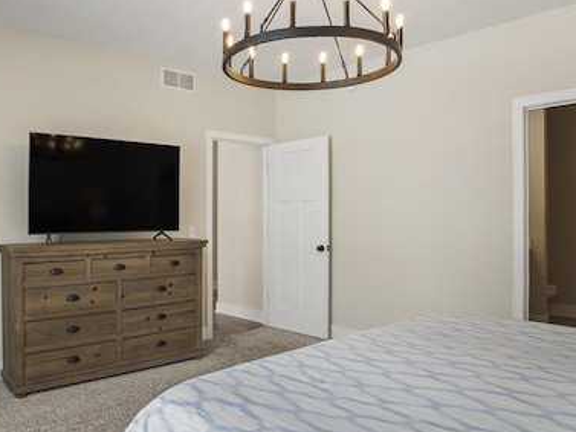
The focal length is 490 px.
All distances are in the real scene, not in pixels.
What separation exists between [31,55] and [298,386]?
3.39 metres

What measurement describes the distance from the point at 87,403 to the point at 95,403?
0.16ft

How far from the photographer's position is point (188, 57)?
14.3 feet

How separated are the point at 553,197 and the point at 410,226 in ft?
9.17

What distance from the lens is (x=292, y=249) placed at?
5.21 meters

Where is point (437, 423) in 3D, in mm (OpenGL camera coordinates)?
(404, -573, -1416)

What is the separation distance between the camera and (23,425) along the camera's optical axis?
2692 millimetres

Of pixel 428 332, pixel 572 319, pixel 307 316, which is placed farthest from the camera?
pixel 572 319

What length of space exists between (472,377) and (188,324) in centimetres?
269

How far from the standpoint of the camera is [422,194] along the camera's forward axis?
173 inches

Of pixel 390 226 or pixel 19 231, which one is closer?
pixel 19 231

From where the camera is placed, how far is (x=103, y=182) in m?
3.75

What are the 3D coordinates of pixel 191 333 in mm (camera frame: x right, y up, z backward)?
(-819, -991, -4054)

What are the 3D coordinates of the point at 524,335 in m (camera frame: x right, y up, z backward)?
(1.10, -0.57, -2.50)

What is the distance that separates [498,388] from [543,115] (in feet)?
13.8

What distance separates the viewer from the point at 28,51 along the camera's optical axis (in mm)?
3628

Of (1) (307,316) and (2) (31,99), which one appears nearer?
(2) (31,99)

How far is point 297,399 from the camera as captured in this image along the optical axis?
1560 mm

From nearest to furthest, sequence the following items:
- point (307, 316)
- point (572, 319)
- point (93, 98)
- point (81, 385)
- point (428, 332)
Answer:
point (428, 332) < point (81, 385) < point (93, 98) < point (307, 316) < point (572, 319)

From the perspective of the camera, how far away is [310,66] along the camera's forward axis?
4.82m

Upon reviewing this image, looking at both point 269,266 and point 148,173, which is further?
point 269,266

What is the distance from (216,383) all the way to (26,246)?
2.26 meters

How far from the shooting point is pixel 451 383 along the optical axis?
1.74 metres
